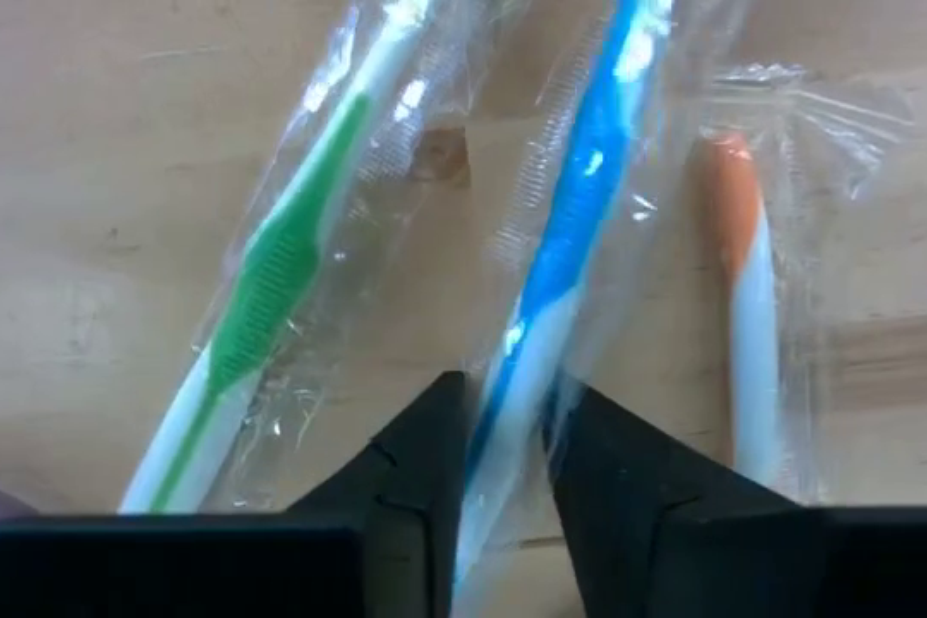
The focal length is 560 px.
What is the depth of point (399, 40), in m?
0.08
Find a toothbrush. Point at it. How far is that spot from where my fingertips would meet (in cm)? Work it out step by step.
Where the fingertips would meet: pixel (516, 400), depth ~ 10.9 cm
Toothbrush: pixel (284, 254), depth ~ 9.0 cm
Ahead = object depth - fingertip depth = 9.0 - 10.9 = -1.9 cm
Right of the fingertips ~ -3.9 cm
Down from the fingertips ~ -2.6 cm
Distance = sqrt(ahead**2 + right**2 + down**2) = sqrt((-1.9)**2 + (-3.9)**2 + (-2.6)**2) = 5.1 cm
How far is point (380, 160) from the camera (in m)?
0.09
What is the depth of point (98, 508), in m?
0.11
